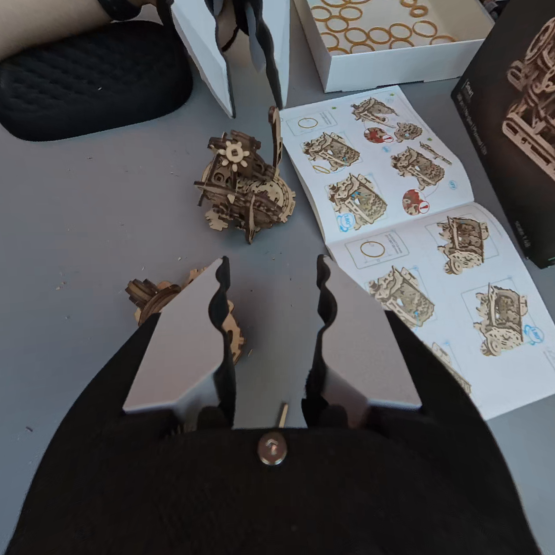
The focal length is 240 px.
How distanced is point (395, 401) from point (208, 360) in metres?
0.053

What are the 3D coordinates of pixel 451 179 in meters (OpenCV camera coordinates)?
(0.151, -0.085, 0.212)

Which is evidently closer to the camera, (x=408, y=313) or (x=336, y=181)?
(x=408, y=313)

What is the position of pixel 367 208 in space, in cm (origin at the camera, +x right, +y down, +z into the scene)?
(7.4, -5.8, 20.1)

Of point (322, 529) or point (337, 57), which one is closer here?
point (322, 529)

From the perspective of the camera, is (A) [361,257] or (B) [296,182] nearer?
(A) [361,257]

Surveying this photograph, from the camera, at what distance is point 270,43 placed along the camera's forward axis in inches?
6.41

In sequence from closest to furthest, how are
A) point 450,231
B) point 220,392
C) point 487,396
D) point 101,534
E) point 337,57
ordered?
point 101,534 → point 220,392 → point 487,396 → point 450,231 → point 337,57

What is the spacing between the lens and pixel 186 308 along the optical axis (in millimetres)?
94

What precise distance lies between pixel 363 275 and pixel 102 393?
16.9 centimetres

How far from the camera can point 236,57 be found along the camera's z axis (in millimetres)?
272

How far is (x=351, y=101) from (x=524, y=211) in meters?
0.185

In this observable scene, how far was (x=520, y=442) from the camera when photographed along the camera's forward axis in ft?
0.524

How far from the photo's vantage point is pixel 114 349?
0.175 meters

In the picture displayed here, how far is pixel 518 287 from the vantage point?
188mm

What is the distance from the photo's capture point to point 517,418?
0.164 meters

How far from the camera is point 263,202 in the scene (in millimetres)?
155

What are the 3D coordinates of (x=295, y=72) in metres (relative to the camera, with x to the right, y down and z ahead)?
(0.020, -0.224, 0.265)

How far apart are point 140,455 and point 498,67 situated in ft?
1.111

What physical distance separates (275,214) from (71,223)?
178 mm

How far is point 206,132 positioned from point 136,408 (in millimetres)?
252

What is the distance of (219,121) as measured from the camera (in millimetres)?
243

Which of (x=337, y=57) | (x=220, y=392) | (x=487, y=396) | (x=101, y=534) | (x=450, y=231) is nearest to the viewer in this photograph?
(x=101, y=534)
